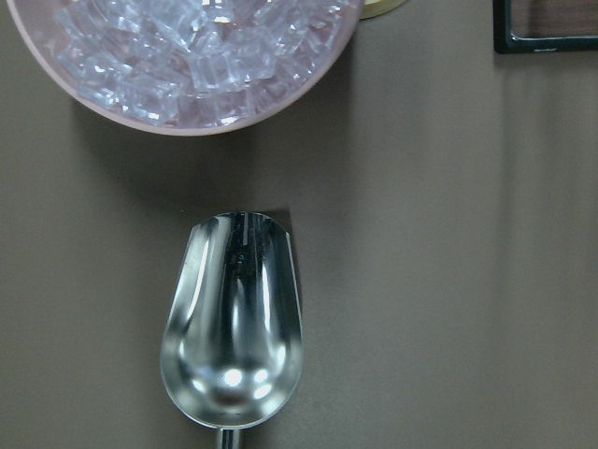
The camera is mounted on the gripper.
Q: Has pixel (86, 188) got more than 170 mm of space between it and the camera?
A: yes
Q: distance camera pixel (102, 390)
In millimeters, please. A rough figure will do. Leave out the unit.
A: 336
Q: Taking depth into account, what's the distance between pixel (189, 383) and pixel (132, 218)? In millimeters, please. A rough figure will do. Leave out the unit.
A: 129
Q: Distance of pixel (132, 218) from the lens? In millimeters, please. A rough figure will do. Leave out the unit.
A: 329
